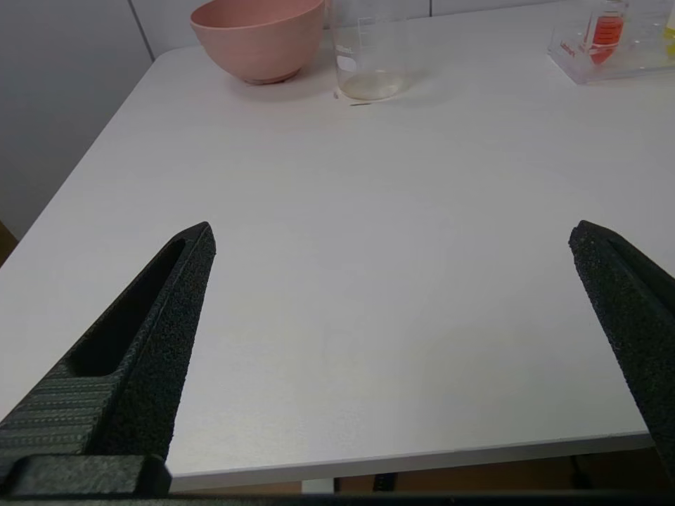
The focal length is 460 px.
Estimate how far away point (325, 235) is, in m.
0.32
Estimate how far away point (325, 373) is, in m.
0.24
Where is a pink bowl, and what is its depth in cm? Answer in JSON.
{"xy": [259, 36], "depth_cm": 44.7}
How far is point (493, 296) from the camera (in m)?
0.27
